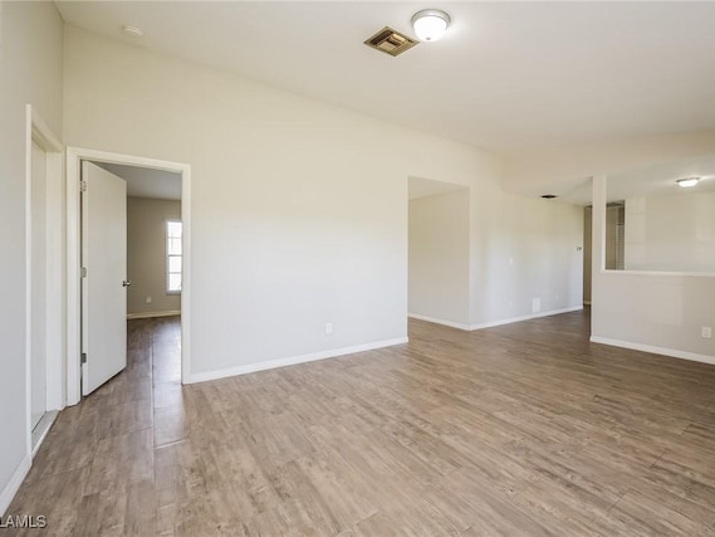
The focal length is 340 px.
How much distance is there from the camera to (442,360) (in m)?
4.17

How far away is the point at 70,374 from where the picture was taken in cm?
287

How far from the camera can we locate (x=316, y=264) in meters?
4.09

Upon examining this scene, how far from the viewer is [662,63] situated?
289cm

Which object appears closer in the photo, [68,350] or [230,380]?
[68,350]

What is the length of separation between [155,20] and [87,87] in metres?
0.82

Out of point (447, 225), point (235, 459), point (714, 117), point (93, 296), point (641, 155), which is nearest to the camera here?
point (235, 459)

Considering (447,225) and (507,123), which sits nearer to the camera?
(507,123)

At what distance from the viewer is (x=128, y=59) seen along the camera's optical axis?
3.03m

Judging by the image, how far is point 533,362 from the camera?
407 cm

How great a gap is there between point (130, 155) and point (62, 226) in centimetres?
80

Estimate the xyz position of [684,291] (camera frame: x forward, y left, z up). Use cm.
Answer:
(433, -418, -29)

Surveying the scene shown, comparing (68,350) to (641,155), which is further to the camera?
(641,155)

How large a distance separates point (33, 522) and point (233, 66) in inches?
141

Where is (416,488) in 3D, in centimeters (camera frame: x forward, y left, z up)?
(186, -32, -119)

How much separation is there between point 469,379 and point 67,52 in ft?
15.1

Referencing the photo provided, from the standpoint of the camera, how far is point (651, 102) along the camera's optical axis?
11.7ft

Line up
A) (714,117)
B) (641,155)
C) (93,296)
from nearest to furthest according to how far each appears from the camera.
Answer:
1. (93,296)
2. (714,117)
3. (641,155)

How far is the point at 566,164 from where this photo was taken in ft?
17.4

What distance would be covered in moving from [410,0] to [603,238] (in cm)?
432

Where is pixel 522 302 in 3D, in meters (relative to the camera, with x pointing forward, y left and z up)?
(6.72, -3.25, -0.67)

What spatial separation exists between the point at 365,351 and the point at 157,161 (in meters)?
3.11

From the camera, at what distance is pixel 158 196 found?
737cm
